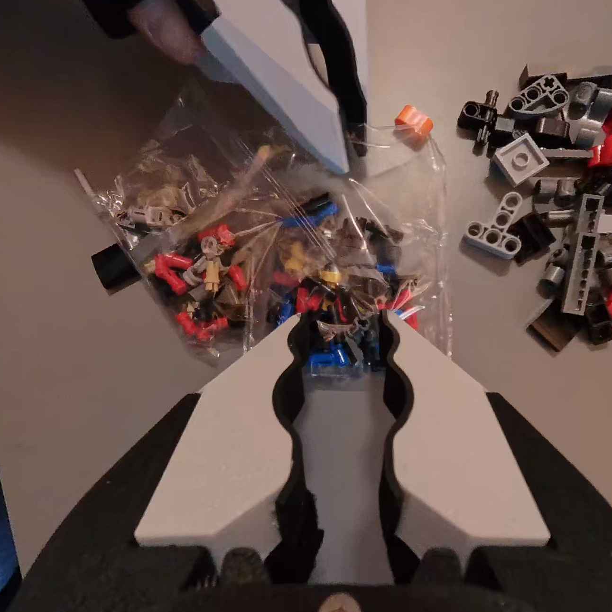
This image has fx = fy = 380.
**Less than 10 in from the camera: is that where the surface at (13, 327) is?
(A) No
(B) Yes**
(B)

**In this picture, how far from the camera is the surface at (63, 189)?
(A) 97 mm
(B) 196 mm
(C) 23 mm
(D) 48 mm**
(B)

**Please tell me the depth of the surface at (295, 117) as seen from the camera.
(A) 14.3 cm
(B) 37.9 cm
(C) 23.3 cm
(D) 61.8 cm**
(A)

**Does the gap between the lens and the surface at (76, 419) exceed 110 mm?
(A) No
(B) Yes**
(B)

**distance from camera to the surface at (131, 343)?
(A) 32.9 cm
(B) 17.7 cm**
(B)

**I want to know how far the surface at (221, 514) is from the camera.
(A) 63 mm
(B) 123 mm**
(A)

